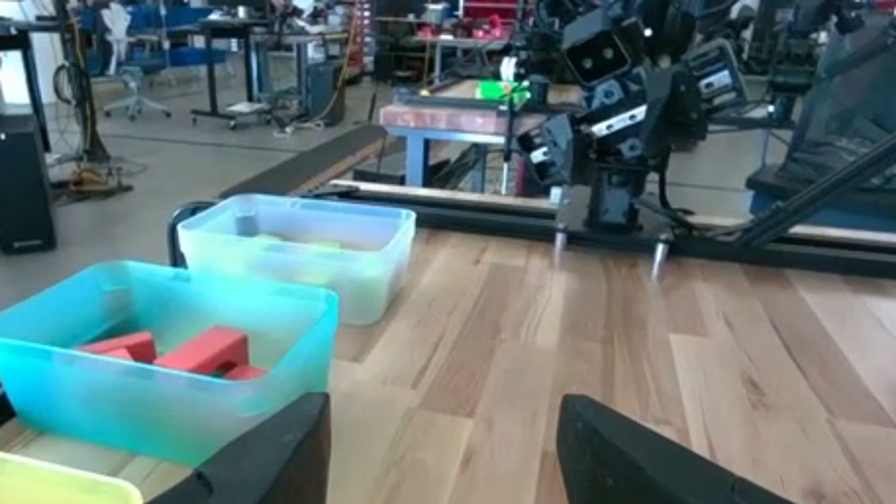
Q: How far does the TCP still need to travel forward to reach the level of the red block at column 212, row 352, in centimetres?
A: 28.1 cm from the fingertips.
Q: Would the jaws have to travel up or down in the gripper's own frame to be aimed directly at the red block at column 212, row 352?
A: It's down.
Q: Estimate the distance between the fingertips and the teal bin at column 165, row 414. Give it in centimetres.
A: approx 26.6 cm
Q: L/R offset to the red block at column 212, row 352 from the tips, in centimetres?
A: 13.1 cm to the left, more or less.
